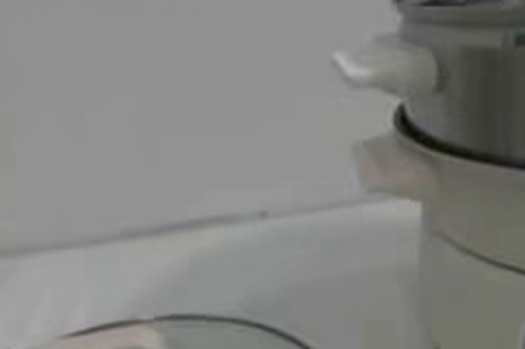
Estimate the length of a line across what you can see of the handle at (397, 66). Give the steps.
Physical span ≈ 5.2 cm
Edges: (337, 66), (437, 66)
Apparent span = 437 − 337 = 100 px
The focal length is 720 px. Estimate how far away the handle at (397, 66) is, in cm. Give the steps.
Depth = focal length × physical span ÷ apparent span = 720 × 5.2 ÷ 100 = 37.4 cm
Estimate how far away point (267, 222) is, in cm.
71.3
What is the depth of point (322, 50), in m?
0.666
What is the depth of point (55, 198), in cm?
71.9
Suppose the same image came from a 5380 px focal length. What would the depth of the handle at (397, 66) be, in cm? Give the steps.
Depth = focal length × physical span ÷ apparent span = 5380 × 5.2 ÷ 100 = 279.8 cm
